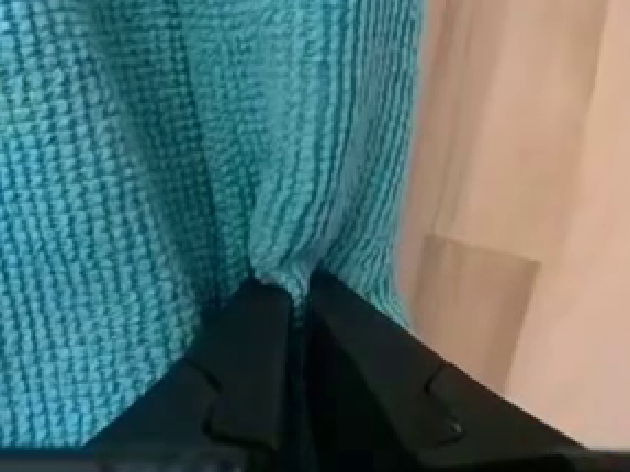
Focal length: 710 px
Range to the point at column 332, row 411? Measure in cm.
8.5 centimetres
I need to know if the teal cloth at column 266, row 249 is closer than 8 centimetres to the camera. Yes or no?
No
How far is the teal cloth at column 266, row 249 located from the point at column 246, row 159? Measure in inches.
0.6 inches
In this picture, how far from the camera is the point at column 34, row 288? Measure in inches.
3.7 inches
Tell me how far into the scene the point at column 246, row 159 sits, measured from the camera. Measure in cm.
10.4 centimetres
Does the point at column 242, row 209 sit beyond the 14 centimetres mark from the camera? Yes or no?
No
